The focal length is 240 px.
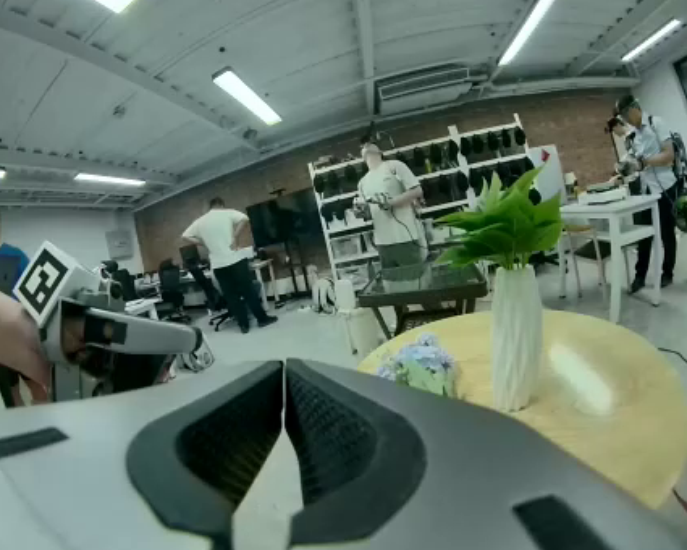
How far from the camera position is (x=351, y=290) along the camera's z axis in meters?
1.842

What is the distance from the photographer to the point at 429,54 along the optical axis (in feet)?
7.593

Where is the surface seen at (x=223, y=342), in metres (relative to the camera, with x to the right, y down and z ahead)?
(-1.379, 0.834, 2.650)

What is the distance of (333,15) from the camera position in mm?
1457

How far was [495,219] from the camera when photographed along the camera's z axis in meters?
0.260

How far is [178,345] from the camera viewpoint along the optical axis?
185 mm

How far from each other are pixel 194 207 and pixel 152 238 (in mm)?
1388

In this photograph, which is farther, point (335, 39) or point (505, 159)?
point (505, 159)

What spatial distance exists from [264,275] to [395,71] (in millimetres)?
3646

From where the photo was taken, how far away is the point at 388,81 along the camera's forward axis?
2596 mm

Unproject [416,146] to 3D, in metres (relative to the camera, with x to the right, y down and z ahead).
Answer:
(1.004, -1.631, 2.943)

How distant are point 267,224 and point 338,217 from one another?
3.946 feet

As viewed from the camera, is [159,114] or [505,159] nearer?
[159,114]

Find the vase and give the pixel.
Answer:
[516, 335]

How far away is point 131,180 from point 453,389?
4.355 m

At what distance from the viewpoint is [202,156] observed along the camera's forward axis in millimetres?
3461

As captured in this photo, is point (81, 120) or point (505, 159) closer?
point (81, 120)

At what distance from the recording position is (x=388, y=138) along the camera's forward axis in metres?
3.139
